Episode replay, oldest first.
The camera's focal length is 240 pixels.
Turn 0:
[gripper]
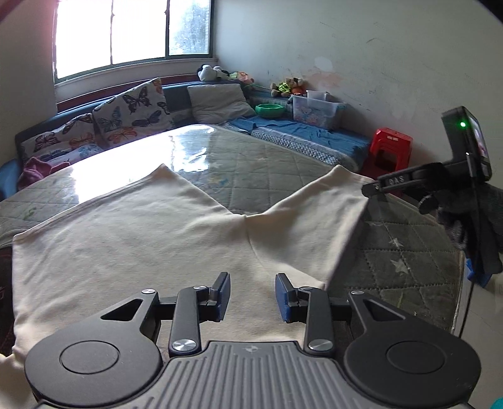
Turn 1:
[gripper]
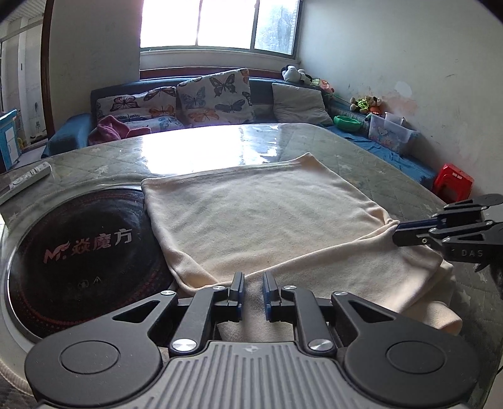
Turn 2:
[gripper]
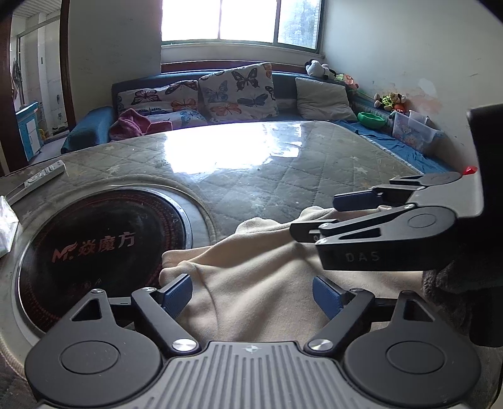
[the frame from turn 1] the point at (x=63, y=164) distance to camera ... 34 centimetres
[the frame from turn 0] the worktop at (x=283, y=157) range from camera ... 43 centimetres
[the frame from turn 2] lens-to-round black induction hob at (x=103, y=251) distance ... 21 centimetres
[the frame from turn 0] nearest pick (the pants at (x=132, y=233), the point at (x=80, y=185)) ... the pants at (x=132, y=233)
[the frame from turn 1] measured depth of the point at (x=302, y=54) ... 250 centimetres
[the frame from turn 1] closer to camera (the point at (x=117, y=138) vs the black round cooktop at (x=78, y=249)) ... the black round cooktop at (x=78, y=249)
